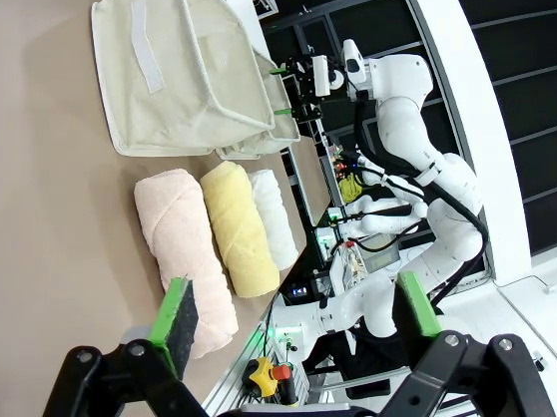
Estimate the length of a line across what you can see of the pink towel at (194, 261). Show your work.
Physical span ≈ 6.9 cm
Edges: (160, 271), (216, 255)
Span in the image = √((216 - 160)² + (271 - 255)²) = 58 px
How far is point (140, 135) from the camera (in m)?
0.393
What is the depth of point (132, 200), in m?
0.397
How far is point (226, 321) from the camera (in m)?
0.399
